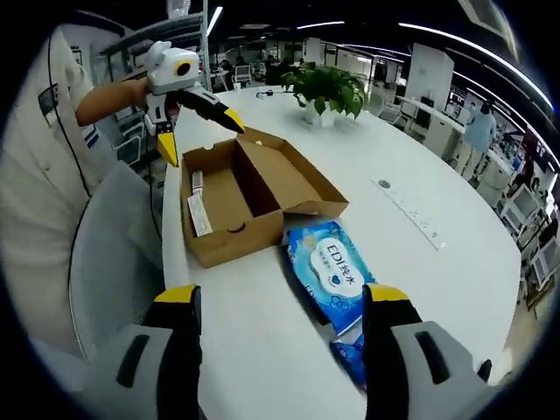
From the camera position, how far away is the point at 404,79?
3573 mm

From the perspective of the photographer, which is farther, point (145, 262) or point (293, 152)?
point (293, 152)

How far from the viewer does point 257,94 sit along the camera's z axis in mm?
1173

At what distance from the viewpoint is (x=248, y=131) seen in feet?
1.55

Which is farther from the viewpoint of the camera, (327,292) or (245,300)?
(245,300)

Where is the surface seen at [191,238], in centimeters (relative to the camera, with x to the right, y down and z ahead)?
(-13.0, 4.6, 24.1)

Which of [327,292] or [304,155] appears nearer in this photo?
[327,292]

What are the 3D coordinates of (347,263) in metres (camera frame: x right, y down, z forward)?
(0.107, 0.093, 0.274)

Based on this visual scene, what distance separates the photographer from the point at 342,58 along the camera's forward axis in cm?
453.5

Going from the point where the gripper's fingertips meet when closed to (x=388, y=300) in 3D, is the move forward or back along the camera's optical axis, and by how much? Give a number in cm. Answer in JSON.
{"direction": "back", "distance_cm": 5.6}

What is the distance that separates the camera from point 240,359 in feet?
0.65

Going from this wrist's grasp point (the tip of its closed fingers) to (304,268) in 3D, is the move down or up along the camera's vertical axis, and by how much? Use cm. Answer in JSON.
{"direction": "down", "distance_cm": 3.9}

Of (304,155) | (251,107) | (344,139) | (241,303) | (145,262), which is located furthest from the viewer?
(251,107)

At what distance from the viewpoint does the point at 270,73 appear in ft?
8.64

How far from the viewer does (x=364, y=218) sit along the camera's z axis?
39.0 centimetres

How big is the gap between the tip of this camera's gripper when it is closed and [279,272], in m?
0.19

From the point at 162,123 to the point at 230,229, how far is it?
0.18 metres

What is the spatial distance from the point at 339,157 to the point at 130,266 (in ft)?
2.08

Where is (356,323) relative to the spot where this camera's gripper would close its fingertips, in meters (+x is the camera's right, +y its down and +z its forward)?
(0.092, 0.106, 0.073)

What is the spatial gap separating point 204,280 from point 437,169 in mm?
913

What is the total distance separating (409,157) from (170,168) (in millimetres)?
919

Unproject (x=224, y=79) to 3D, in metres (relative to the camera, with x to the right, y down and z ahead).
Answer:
(-1.658, -3.723, 4.270)

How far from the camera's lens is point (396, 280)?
0.28 meters

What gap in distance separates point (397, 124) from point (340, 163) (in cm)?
263.7

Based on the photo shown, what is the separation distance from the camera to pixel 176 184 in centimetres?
47.1

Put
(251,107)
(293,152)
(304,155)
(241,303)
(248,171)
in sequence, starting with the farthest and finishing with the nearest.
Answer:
(251,107) → (304,155) → (293,152) → (248,171) → (241,303)

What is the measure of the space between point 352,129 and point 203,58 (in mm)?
2062
